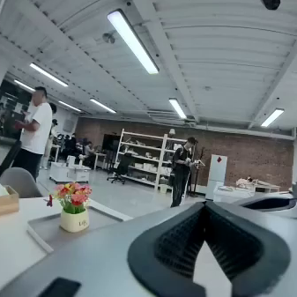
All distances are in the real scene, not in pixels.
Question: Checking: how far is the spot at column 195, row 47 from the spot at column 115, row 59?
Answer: approx. 174 cm

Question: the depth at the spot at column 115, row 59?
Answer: approx. 266 cm

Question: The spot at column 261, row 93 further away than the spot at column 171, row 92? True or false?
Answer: false

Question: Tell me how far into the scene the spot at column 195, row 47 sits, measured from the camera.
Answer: approx. 170 cm

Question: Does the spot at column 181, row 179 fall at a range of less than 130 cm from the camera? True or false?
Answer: false

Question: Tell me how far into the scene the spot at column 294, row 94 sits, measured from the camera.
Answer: approx. 152 cm

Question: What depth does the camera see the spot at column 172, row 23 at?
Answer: approx. 141 cm

